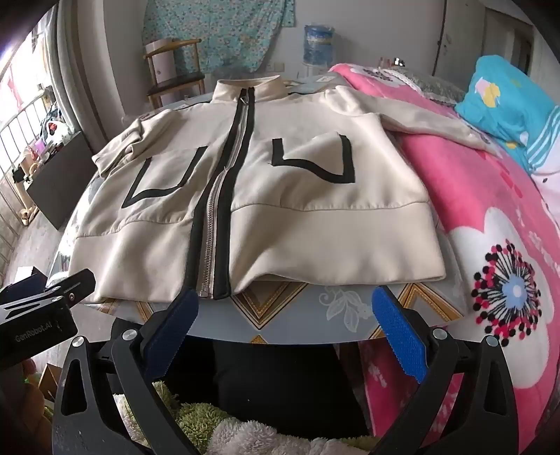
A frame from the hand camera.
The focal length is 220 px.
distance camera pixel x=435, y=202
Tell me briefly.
Close to 24.8 centimeters.
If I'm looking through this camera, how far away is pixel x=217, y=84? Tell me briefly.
About 41.3 centimeters from the camera.
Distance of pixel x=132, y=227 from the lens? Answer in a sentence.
The camera is 19.1 centimeters from pixel x=132, y=227.
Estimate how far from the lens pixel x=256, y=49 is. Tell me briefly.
Approximately 132.7 centimeters.
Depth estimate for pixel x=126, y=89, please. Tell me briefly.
About 101.5 centimeters from the camera.
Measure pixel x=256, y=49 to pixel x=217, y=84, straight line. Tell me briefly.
Estimated: 150.0 centimeters.
